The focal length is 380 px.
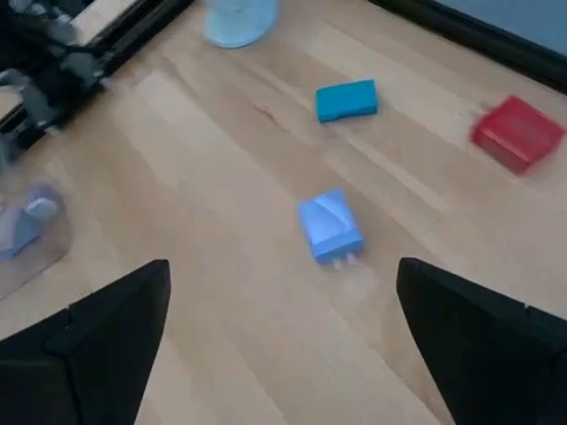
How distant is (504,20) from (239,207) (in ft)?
1.12

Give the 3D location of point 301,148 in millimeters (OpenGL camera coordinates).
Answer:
(19, 70, -421)

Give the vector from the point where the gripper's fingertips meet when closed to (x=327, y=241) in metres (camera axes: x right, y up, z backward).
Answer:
(0.037, -0.008, -0.235)

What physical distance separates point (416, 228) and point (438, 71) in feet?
0.58

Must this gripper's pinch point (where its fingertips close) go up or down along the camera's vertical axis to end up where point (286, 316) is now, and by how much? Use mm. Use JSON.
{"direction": "down", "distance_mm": 78}

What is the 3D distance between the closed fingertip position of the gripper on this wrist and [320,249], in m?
0.24

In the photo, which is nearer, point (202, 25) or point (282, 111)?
point (282, 111)

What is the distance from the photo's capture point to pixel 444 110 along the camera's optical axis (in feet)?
1.30

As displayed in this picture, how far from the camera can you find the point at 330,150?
0.41m

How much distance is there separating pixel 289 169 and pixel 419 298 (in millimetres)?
325

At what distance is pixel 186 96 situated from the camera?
19.64 inches

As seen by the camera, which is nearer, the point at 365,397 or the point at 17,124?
the point at 365,397

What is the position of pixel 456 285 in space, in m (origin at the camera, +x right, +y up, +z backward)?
(0.038, -0.016, -0.088)

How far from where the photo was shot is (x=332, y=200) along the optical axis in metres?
0.36

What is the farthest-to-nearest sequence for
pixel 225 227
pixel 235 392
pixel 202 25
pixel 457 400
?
1. pixel 202 25
2. pixel 225 227
3. pixel 235 392
4. pixel 457 400

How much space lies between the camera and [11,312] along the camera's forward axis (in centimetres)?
43.6

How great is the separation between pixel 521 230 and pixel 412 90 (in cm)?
17.6

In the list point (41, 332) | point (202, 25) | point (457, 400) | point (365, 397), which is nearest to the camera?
point (41, 332)

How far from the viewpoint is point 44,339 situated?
0.06m

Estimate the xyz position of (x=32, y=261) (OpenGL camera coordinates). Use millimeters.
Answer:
(-314, -61, -454)

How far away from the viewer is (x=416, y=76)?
1.375 ft

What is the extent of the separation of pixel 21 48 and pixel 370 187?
45.9 centimetres

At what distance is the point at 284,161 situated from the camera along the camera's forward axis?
0.42 meters

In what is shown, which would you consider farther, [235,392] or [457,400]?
[235,392]

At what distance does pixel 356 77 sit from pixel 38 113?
17.49 inches

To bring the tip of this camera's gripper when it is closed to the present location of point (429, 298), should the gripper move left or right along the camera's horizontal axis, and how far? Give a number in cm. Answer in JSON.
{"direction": "right", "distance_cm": 3.3}

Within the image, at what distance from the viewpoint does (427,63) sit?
422 millimetres
